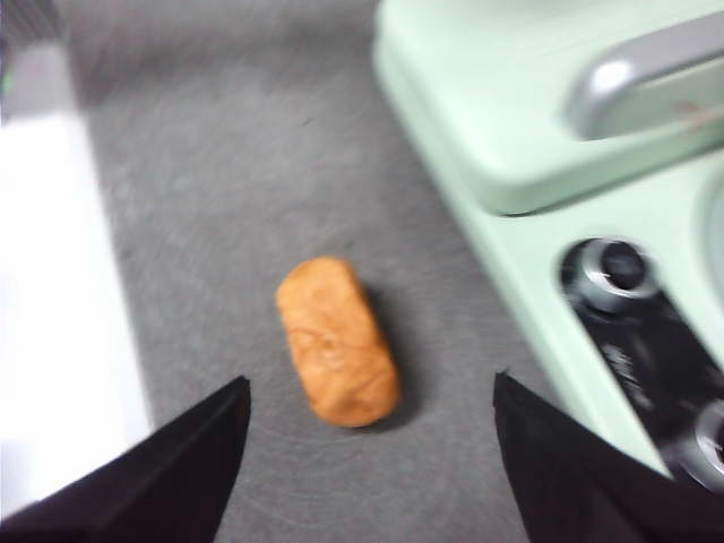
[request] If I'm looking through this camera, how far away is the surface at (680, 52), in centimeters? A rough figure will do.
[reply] 23 centimeters
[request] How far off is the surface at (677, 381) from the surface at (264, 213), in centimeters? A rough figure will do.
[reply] 26 centimeters
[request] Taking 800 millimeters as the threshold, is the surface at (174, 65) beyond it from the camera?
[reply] No
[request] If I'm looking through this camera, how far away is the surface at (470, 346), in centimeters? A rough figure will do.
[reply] 30 centimeters
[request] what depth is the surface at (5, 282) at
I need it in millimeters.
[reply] 326 millimeters
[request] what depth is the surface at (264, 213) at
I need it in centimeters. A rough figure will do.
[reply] 35 centimeters
